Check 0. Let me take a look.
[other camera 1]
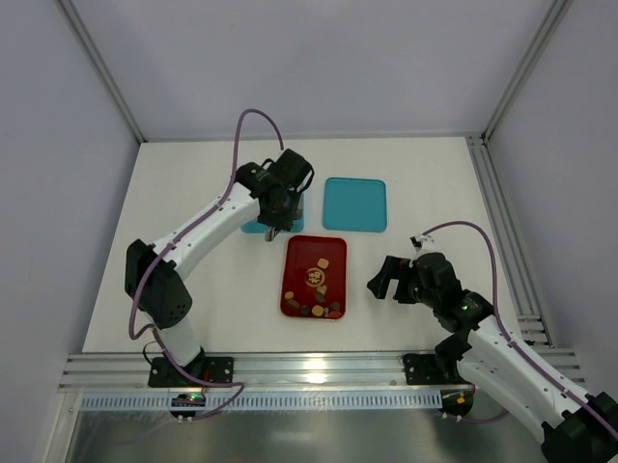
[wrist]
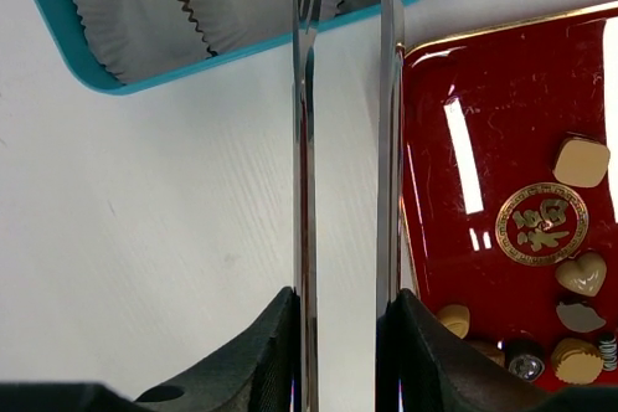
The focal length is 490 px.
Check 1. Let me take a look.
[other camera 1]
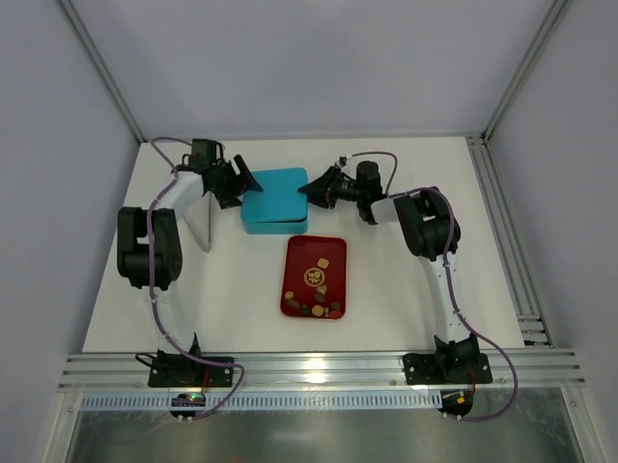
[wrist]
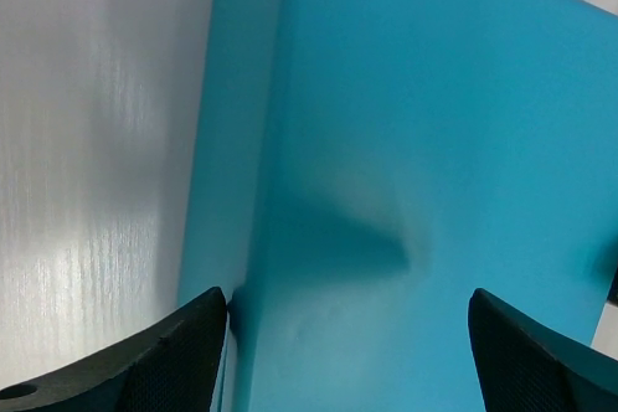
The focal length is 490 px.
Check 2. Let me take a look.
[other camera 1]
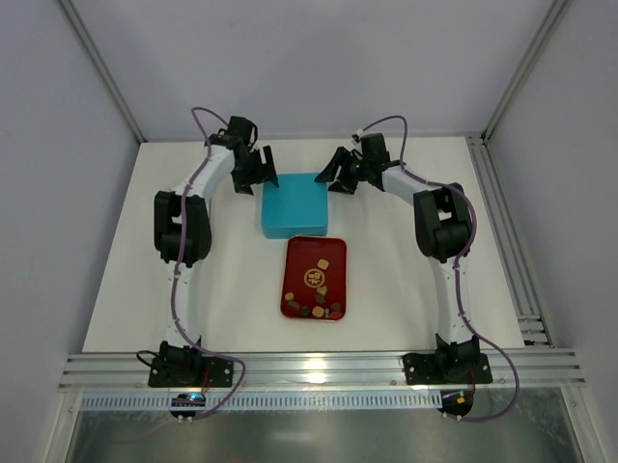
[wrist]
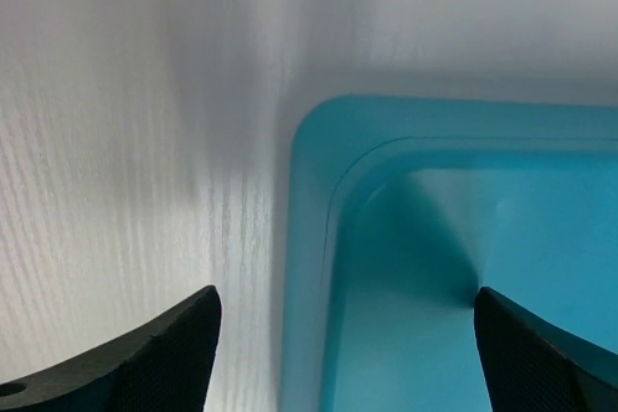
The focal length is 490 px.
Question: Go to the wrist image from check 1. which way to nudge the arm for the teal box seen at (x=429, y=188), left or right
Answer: right

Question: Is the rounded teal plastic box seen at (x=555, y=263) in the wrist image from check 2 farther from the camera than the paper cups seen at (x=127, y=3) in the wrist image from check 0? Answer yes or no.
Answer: no

